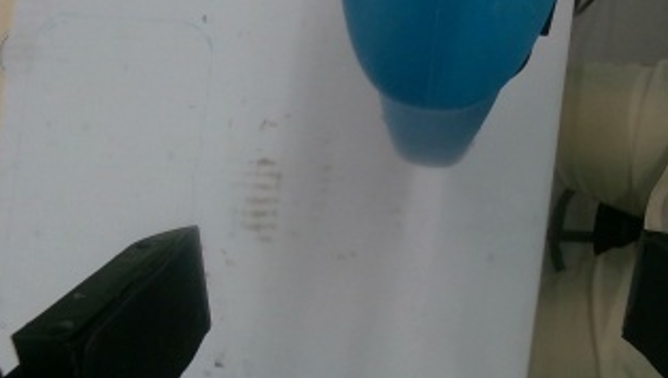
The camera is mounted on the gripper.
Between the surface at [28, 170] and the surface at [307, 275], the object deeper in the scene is the surface at [28, 170].
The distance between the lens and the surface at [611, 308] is 45.7 centimetres.
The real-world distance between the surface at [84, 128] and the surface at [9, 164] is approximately 8.4 centimetres.
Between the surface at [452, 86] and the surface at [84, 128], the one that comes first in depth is the surface at [452, 86].
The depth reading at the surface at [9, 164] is 46.2 centimetres.
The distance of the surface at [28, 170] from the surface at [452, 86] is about 46.8 centimetres.
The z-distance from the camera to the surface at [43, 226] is 45.0 centimetres.
